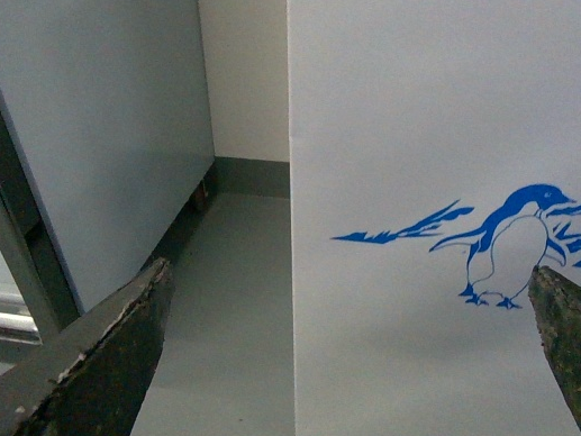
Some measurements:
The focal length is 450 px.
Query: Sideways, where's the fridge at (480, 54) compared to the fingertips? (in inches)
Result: 4.0 inches right
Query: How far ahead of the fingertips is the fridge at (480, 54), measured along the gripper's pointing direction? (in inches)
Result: about 8.5 inches
